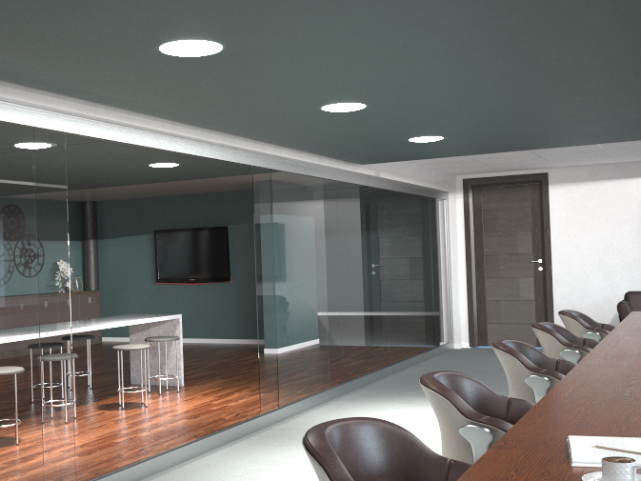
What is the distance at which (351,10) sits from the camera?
288 centimetres

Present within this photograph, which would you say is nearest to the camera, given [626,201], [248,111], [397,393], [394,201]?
[248,111]

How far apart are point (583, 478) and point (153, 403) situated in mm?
5779

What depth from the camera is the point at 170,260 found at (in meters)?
12.6

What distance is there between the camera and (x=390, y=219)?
8.79 m

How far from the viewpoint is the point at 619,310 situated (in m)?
8.95

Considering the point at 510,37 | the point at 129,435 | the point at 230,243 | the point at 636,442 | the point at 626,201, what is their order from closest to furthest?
the point at 636,442 → the point at 510,37 → the point at 129,435 → the point at 626,201 → the point at 230,243

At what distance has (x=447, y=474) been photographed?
225cm

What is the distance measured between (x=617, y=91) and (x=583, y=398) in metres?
2.33

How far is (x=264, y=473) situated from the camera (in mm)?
4729

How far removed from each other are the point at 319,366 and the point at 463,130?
233cm

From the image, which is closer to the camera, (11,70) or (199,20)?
(199,20)

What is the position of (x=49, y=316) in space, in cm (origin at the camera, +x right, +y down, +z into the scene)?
(-132, 37, 404)

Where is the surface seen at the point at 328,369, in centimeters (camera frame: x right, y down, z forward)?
(6, 108, 715)

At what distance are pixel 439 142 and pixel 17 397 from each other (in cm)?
374

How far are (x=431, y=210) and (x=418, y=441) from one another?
8.03m

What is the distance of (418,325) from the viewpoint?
9.54m

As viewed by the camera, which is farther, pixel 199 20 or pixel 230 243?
pixel 230 243

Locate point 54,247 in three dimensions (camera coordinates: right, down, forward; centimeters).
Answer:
(-132, 3, 410)

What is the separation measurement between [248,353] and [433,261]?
265 centimetres

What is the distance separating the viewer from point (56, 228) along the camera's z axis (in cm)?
412

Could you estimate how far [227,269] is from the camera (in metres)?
12.2

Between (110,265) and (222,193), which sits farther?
(110,265)
